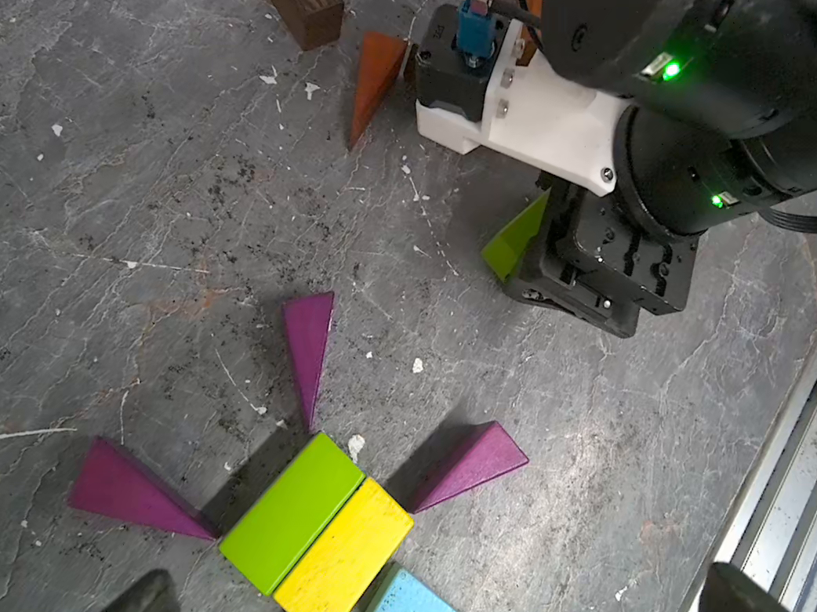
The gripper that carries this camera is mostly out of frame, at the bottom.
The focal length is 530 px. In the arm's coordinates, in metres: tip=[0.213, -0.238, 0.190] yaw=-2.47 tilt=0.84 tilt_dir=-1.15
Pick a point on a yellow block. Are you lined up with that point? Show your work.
Yellow block: pixel (344, 559)
Spot straight below the gripper: (349, 546)
Error right in the picture ≈ -0.002 m
Error up in the picture ≈ -0.005 m
Picture right, in the arm's axes = (cos(yaw), sin(yaw)) = (cos(-2.47), sin(-2.47)) = (-0.783, -0.622)
Picture up, in the arm's axes = (-sin(yaw), cos(yaw)) = (0.622, -0.783)
Move = error right · picture right + error up · picture up = -0.002 · (-0.783, -0.622) + (-0.005) · (0.622, -0.783) = (-0.002, 0.005) m
New position = tip + move = (0.213, -0.238) + (-0.002, 0.005) = (0.211, -0.233) m
Distance to move = √((-0.002)² + 0.005²) = 0.005 m
Lined up (within 0.02 m)? 0.005 < 0.02, so yes
